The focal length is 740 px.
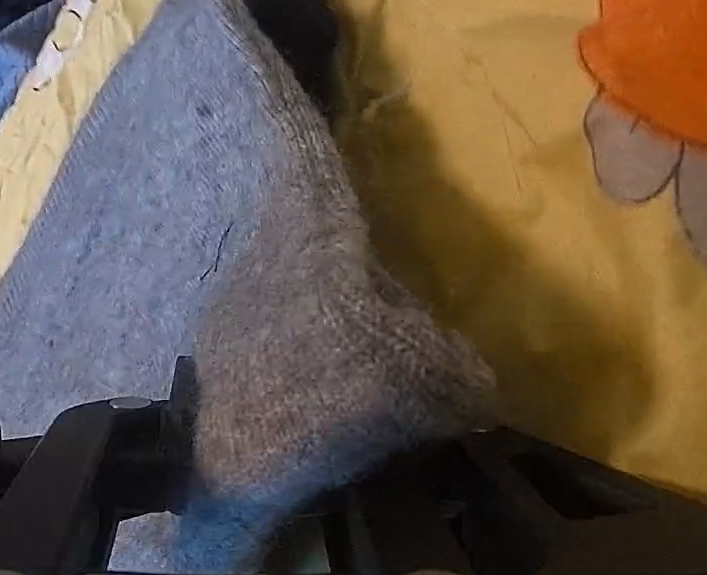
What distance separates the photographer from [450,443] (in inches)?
3.53

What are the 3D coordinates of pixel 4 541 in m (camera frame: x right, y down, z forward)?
(-0.031, 0.025, 0.062)

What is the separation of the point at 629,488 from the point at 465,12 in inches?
4.31

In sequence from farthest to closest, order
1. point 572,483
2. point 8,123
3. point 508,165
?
point 8,123
point 508,165
point 572,483

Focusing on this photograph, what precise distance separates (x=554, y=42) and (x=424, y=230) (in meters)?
0.044

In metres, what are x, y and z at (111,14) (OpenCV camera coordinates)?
(-0.128, -0.146, 0.365)

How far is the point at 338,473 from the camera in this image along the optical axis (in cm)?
8.1

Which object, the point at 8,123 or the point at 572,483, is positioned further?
the point at 8,123

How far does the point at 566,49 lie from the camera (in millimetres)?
122

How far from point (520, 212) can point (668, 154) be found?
31 millimetres

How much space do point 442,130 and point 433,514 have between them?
0.091m

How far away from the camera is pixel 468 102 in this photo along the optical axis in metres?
0.144

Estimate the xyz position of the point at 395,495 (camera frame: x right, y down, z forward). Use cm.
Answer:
(0.5, 2.2, 7.8)

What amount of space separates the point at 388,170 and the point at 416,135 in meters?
0.010

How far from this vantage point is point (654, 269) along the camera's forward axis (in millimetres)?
98

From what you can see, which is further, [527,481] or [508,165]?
[508,165]

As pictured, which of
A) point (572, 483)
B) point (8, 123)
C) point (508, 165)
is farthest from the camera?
point (8, 123)

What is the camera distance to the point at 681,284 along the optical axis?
0.094 meters

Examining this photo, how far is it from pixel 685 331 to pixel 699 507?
26mm

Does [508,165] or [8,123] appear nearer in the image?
[508,165]

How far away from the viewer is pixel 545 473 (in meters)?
0.085

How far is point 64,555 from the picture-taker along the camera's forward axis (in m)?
0.062

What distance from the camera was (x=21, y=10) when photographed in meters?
1.409
